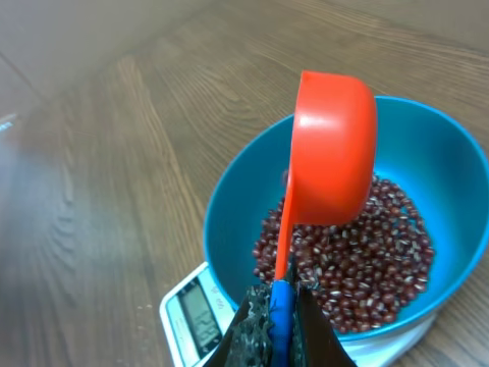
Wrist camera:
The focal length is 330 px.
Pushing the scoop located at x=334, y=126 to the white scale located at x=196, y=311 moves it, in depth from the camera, farther
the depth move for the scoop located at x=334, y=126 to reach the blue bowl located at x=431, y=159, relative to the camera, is farther
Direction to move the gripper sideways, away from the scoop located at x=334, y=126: left.
